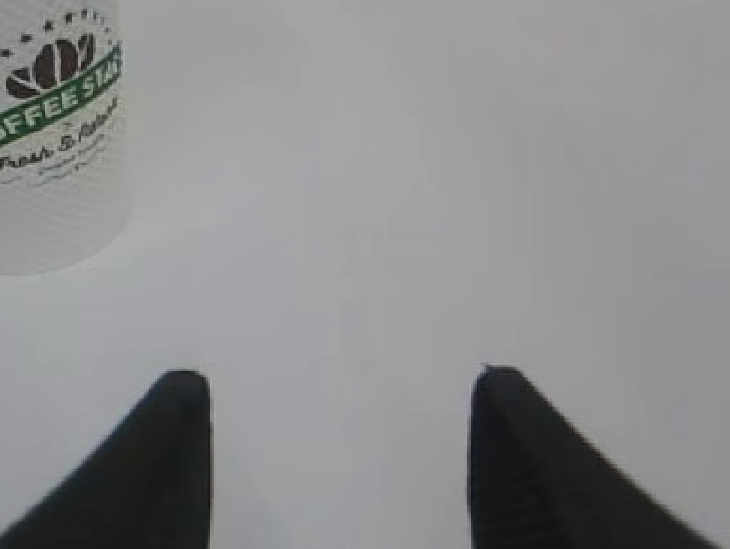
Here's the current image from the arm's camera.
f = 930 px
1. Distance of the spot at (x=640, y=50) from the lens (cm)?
36.3 centimetres
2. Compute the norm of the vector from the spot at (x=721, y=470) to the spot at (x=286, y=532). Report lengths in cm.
10.8 centimetres
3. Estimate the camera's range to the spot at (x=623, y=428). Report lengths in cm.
24.8 centimetres
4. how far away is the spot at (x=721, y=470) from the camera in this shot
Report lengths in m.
0.240 metres
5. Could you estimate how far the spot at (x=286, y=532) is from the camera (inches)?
8.9 inches
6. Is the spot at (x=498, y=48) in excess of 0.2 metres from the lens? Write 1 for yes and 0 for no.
1
